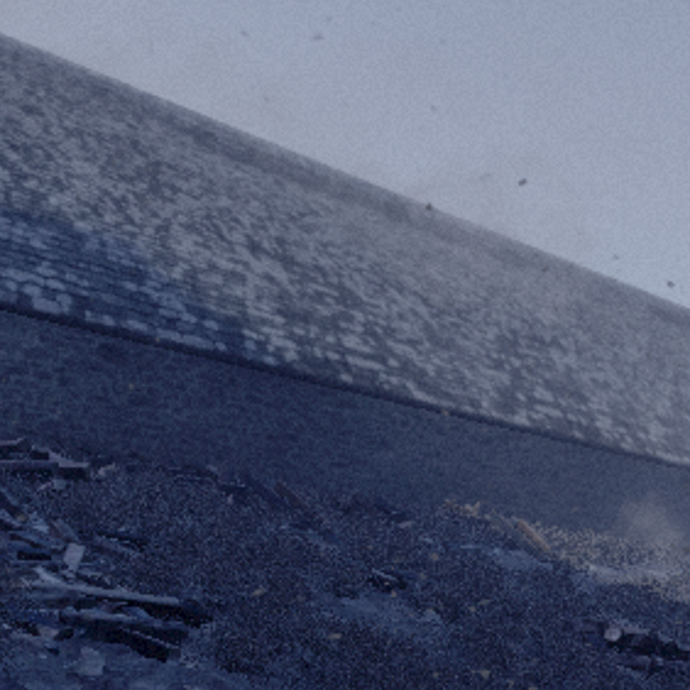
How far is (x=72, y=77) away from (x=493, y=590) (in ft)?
53.2

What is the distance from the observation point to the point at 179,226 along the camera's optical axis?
18.1 metres

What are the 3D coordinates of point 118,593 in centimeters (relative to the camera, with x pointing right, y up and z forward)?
(-224, -245, 723)

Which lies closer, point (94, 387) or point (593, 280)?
point (94, 387)

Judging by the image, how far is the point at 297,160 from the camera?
24064mm

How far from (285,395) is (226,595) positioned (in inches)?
364

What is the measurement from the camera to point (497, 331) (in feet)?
78.9

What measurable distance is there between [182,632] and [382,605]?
3.85m

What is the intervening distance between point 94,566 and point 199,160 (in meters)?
14.8

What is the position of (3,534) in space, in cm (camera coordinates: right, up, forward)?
(-391, -215, 828)

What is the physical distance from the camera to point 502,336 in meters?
24.0

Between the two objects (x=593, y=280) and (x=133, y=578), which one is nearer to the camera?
(x=133, y=578)

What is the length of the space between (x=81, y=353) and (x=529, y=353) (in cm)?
1410

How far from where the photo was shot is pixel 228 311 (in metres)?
17.0

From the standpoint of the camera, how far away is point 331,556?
11507 mm

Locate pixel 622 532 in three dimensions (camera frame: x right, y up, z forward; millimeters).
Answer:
(8062, -5688, 24092)

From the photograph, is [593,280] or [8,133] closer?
[8,133]

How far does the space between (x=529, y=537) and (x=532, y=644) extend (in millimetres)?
9121

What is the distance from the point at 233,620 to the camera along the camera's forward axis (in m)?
7.30

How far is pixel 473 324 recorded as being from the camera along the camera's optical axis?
23488 millimetres

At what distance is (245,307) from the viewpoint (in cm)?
1747

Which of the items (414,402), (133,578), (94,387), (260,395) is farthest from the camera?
(414,402)

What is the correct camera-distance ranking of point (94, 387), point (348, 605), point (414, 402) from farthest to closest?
point (414, 402) > point (94, 387) > point (348, 605)
